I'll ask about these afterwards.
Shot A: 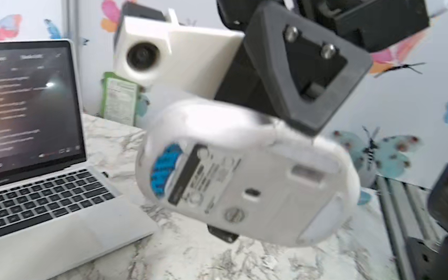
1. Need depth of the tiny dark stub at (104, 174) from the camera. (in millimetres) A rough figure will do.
584 mm.
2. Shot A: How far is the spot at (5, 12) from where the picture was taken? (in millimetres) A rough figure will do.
613 mm.
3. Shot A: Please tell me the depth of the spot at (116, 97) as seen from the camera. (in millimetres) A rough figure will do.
828 mm.
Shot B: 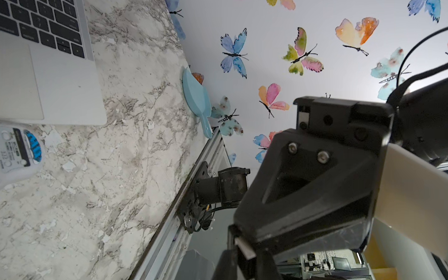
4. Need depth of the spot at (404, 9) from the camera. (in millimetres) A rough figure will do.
534 mm.
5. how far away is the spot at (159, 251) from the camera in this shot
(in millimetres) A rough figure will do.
412 mm.
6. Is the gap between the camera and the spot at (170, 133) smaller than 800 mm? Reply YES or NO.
YES.
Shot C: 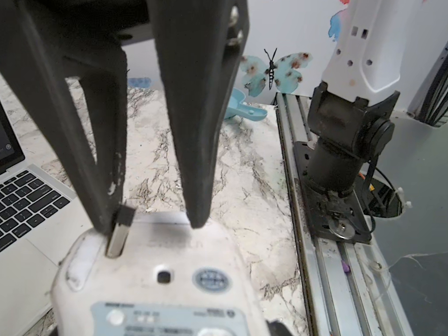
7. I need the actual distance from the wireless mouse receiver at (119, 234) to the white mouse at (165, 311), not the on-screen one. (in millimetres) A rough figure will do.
29 mm.
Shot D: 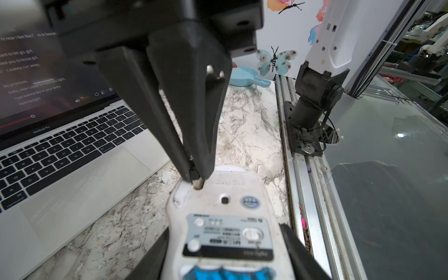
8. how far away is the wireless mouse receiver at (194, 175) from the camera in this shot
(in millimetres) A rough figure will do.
95 mm.
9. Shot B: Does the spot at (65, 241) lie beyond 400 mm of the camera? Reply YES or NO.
NO.
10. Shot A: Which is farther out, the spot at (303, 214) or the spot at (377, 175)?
The spot at (377, 175).
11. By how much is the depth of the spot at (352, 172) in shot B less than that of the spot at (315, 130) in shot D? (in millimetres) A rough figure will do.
292 mm.
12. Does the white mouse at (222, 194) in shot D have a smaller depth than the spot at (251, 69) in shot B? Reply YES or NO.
YES.
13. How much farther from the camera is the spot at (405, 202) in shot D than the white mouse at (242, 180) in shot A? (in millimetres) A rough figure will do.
143 mm.
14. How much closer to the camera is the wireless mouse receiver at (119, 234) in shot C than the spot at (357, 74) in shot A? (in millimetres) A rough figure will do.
81 mm.
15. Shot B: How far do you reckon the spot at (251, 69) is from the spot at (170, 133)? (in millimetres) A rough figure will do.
353 mm.
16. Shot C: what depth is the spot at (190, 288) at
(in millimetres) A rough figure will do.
86 mm.
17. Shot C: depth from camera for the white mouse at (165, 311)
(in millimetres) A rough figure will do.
78 mm.
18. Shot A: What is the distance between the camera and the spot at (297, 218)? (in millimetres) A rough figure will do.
177 mm.
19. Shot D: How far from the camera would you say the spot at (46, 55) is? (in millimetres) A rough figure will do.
262 mm.
